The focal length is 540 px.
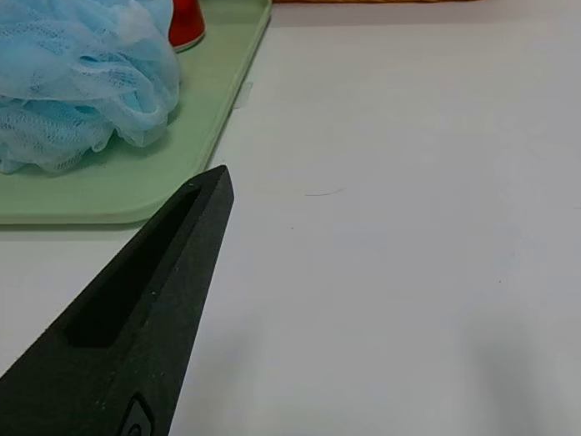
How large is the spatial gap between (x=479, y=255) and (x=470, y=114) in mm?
111

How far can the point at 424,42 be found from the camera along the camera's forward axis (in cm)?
37.0

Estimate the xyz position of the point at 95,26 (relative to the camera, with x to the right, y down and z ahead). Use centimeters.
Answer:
(-8.8, -8.8, 26.8)

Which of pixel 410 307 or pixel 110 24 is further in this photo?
pixel 110 24

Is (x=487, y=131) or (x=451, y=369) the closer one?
(x=451, y=369)

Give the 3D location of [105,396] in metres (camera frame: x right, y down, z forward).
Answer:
(-0.023, 0.023, 0.076)

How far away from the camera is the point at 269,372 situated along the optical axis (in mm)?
200

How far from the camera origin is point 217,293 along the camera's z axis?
23.3cm

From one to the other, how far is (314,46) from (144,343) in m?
0.327

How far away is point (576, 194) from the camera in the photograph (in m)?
0.242

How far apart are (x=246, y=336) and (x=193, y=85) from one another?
195 mm

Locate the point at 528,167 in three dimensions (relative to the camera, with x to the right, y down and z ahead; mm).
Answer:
(122, -26, 261)

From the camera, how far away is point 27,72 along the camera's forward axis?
256mm

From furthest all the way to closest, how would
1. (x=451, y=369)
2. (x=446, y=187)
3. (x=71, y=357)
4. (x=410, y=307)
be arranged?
(x=446, y=187), (x=410, y=307), (x=451, y=369), (x=71, y=357)

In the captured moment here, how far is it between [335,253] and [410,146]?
85mm

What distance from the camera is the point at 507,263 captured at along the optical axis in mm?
219

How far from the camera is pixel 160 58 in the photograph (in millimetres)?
298

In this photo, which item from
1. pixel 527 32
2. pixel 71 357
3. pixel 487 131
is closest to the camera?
pixel 71 357

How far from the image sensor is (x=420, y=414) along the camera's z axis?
0.177 metres

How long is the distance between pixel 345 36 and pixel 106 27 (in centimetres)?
17.7

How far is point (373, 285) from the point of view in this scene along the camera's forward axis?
0.222m

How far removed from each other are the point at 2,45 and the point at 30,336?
12.3cm

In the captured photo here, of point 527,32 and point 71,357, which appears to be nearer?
point 71,357
